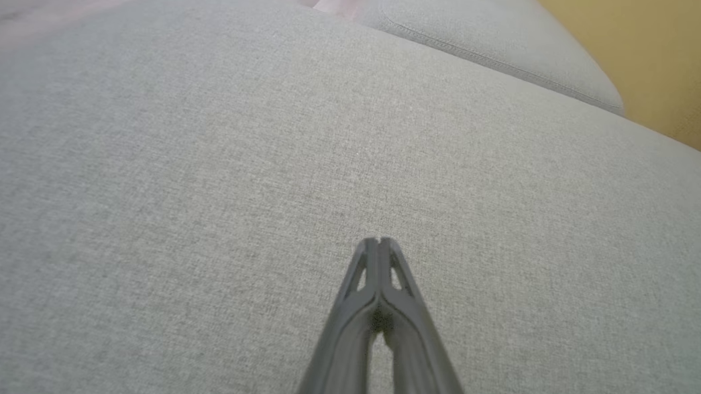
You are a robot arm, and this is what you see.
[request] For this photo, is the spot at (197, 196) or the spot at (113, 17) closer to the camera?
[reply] the spot at (197, 196)
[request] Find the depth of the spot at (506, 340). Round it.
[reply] approx. 15 cm
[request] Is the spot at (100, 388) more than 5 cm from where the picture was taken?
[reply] yep
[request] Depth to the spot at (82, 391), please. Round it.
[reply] approx. 12 cm
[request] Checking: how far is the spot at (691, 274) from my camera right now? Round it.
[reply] approx. 21 cm
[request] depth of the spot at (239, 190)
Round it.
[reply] approx. 18 cm
